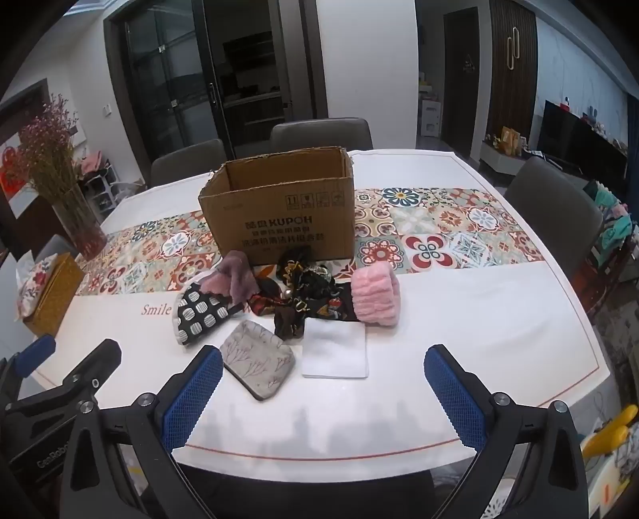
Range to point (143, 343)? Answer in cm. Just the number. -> 34.0
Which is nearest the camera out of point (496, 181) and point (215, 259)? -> point (215, 259)
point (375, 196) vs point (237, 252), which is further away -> point (375, 196)
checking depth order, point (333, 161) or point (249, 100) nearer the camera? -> point (333, 161)
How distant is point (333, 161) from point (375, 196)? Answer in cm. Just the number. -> 17.1
